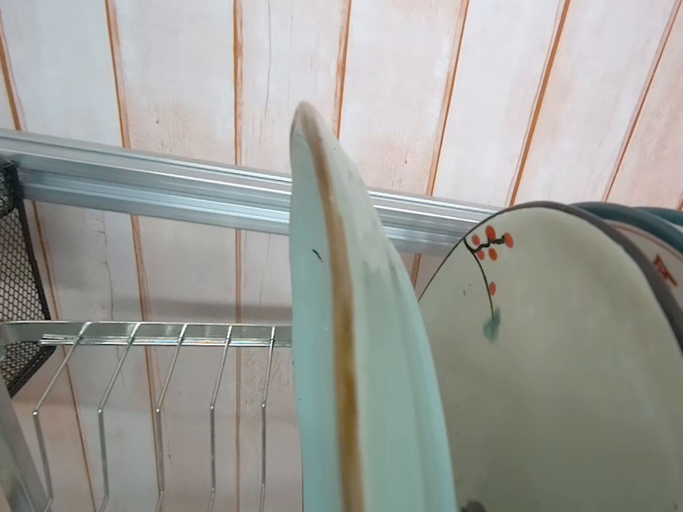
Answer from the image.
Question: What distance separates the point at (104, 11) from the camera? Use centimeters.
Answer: About 31.9cm

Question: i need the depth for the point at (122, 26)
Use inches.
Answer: About 12.7in

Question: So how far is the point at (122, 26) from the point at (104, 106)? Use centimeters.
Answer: About 5.2cm

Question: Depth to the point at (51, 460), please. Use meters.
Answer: About 0.490m

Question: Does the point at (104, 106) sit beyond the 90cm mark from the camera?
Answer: No

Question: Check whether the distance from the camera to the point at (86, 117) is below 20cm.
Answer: No

